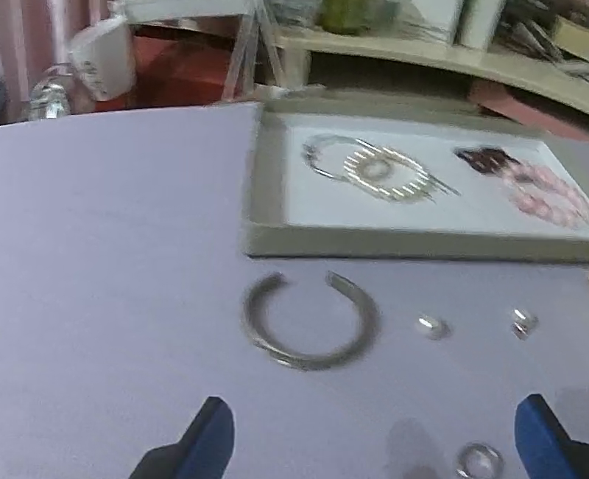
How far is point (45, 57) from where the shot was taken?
92.6 cm

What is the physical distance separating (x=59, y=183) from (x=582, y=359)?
1.350 feet

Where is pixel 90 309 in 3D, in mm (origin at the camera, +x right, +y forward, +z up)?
(-122, 248, -37)

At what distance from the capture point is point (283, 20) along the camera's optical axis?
0.733m

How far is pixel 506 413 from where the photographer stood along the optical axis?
20.1 cm

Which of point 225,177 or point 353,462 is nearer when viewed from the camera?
point 353,462

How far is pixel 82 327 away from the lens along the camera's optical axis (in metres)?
0.237

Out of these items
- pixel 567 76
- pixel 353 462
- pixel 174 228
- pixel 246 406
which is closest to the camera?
pixel 353 462

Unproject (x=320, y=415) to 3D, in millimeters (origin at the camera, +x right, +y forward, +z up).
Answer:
(11, 203, -82)

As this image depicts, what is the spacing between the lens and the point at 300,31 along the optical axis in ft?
2.345

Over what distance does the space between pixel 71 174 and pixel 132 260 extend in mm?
138

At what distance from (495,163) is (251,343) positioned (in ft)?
0.944

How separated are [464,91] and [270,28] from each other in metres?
0.411

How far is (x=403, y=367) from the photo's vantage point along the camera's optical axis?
22.5cm

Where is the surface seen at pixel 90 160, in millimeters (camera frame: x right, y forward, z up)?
(-185, 375, 74)

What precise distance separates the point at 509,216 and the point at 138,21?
1.929ft

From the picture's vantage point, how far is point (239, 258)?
28.4cm

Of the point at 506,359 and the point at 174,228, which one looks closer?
the point at 506,359

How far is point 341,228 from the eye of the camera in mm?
269

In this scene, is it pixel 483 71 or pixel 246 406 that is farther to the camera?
pixel 483 71

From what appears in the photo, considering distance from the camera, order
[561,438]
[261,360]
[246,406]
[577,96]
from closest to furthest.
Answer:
[561,438], [246,406], [261,360], [577,96]

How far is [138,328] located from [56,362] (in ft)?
0.171

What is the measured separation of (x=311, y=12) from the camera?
2.354ft
